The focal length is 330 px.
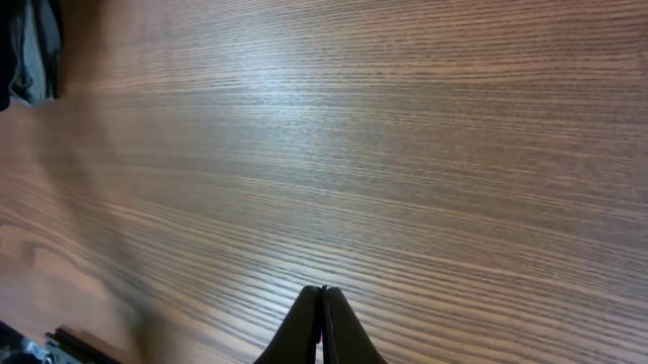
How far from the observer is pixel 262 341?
30.9cm

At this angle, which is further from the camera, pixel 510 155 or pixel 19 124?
pixel 19 124

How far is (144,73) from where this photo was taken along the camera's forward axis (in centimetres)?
34.9

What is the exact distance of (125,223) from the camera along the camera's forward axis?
15.33 inches

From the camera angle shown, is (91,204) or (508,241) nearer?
(508,241)

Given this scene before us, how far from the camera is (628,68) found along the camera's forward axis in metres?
0.17

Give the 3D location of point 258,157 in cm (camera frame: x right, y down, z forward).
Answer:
(-5.5, -2.1, 29.0)

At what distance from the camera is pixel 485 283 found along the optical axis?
21.6 cm

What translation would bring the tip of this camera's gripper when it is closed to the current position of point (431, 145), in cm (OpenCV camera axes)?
(7.5, -5.9, 12.8)

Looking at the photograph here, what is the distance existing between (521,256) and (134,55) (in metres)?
0.41

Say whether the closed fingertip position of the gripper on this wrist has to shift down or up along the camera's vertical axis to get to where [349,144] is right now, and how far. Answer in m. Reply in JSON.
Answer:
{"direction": "up", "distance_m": 0.063}

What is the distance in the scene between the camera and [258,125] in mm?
286

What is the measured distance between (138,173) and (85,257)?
6.77 inches

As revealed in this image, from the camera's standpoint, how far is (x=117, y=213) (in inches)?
15.55

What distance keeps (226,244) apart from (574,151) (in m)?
0.28

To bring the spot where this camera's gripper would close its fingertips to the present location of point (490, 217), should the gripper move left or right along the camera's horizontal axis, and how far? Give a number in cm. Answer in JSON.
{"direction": "right", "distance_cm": 10.9}

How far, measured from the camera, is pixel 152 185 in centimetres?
36.0

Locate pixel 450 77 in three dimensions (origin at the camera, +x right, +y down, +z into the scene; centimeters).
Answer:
(8.4, -6.8, 21.3)

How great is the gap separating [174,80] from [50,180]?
288mm

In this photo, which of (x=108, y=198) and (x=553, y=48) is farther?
(x=108, y=198)

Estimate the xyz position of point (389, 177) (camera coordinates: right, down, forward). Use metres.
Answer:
(0.049, -0.003, 0.238)

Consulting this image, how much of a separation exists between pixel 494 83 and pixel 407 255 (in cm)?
12.8

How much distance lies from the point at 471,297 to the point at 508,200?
0.231 ft

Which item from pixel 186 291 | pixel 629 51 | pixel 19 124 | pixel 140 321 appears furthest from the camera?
pixel 19 124

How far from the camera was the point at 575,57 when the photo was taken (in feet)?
0.60

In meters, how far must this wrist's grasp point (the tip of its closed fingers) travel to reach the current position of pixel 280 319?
0.22

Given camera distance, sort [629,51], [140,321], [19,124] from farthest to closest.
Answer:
[19,124]
[140,321]
[629,51]
